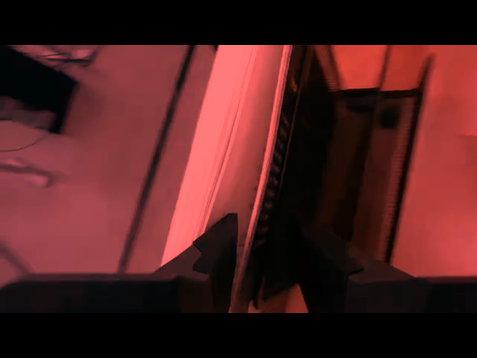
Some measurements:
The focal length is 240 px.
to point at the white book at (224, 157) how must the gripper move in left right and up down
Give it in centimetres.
left 1.7 cm; up 3.0 cm

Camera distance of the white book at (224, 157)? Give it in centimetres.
10.4 cm

